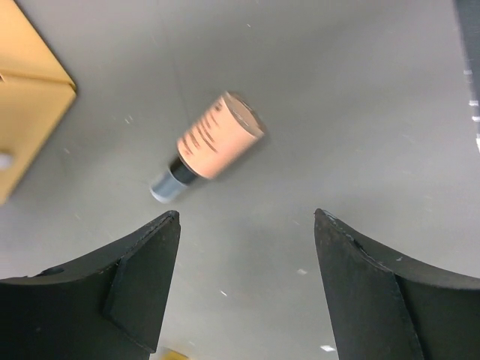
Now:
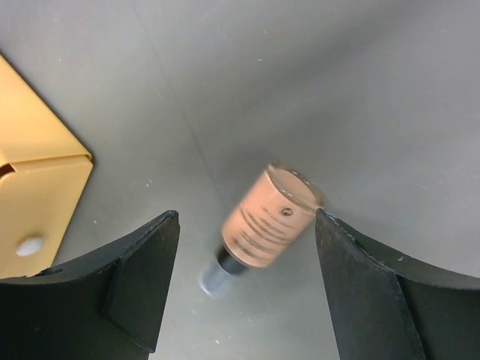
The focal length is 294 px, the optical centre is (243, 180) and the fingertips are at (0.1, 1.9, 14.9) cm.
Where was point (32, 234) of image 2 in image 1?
[4, 150]
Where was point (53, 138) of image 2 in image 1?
[39, 59]
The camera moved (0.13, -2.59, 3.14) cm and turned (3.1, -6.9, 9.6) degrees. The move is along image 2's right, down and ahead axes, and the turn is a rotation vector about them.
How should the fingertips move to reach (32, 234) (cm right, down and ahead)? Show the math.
Match in image 1: (4, 150)
Lens distortion: small
Corrected for the turn = (4, 150) rotated by (-3.1, 6.9, -9.6) degrees = (58, 202)
Shift in y = 202 - 234 = -32 px
Pixels from centre = 202 - 180 = 22 px
Depth = (focal length * move down - pixels from centre * move ahead) / shift = (294 * (-2.59) - 22 * 3.14) / (-32) = (-761.46 - 69.08) / (-32) = -830.54 / (-32) = 26.0 cm
Right of the camera ~ -19.0 cm
Down from the camera ~ 4.8 cm
From the fingertips = (right, down, depth) - fingertips = (-19.0, 4.8, 26.0) - (0.1, 1.9, 14.9) = (-19.1, 2.9, 11.1) cm
If I closed now, would that point be between the fingertips? no
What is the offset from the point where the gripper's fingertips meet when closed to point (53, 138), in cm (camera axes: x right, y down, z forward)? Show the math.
Match in image 1: (39, 59)
Lens distortion: small
Corrected for the turn = (39, 59) rotated by (-3.1, 6.9, -9.6) degrees = (76, 115)
Shift in x = 76 - 53 = 23 px
Pixels from centre = 76 - 243 = -167 px
Depth = (focal length * move right - pixels from centre * move ahead) / shift = (294 * 0.13 - (-167) * 3.14) / 23 = (38.22 - (-524.38)) / 23 = 562.6 / 23 = 24.5 cm
Right of the camera ~ -16.1 cm
Down from the camera ~ -3.5 cm
From the fingertips = (right, down, depth) - fingertips = (-16.1, -3.5, 24.5) - (0.1, 1.9, 14.9) = (-16.2, -5.4, 9.6) cm
If I closed now, would that point be between the fingertips? no
